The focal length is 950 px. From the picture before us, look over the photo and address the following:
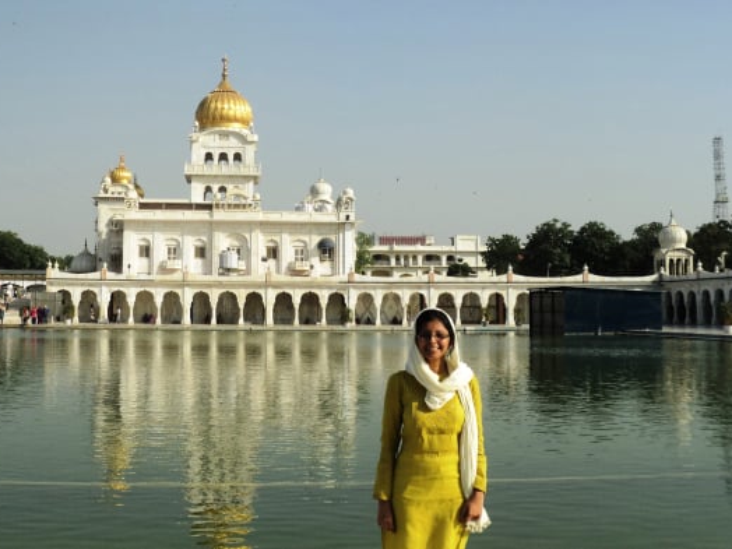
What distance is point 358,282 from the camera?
66.5 meters

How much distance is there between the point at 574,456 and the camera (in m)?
12.1

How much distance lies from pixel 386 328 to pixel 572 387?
128 feet

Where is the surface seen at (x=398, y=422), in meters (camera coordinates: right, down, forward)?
(0.18, 0.81, 5.22)

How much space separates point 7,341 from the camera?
38.6m

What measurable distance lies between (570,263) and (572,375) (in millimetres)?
54884

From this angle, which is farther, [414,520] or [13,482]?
[13,482]

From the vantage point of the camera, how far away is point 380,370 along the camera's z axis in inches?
991

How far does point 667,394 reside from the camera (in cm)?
1914

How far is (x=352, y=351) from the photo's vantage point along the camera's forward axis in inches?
1375

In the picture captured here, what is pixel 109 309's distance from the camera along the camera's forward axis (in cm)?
6761

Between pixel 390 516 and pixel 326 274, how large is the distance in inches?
2631

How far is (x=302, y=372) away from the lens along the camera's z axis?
79.7 feet

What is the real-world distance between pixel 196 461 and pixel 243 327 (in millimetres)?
48772

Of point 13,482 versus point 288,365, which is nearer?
point 13,482

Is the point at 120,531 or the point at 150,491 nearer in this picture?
the point at 120,531

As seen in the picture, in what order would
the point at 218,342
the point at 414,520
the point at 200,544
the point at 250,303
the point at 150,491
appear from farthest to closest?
the point at 250,303, the point at 218,342, the point at 150,491, the point at 200,544, the point at 414,520

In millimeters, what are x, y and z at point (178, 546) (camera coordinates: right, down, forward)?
(-1558, 2259, 7857)

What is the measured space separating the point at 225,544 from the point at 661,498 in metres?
4.58

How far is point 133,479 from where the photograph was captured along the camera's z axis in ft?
34.1

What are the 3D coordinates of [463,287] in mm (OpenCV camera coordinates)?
(6817, 884, 66858)

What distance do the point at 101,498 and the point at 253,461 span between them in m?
2.31

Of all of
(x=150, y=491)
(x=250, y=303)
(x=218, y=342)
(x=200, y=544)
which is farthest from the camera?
(x=250, y=303)
